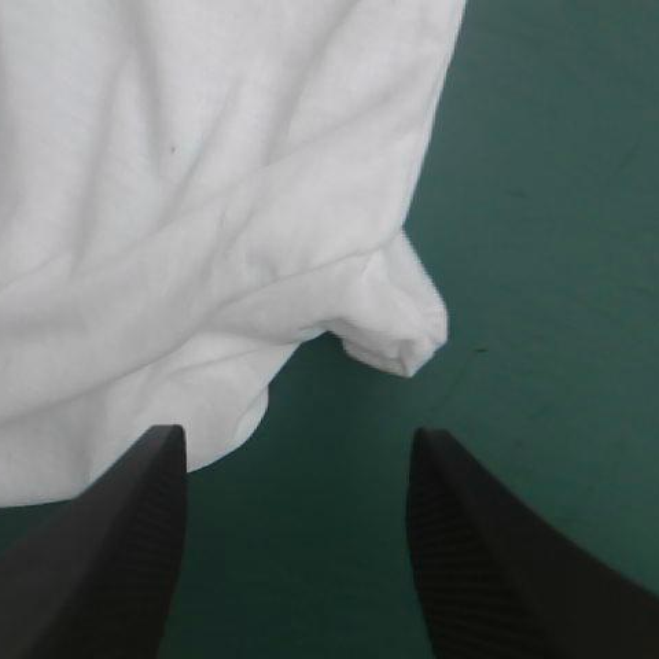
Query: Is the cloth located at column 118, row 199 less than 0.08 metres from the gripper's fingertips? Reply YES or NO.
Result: NO
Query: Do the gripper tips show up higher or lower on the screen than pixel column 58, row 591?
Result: higher
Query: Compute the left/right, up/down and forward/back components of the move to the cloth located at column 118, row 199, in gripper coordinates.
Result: left 0.059 metres; up 0.023 metres; forward 0.123 metres
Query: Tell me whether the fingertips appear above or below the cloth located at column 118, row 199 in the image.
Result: below
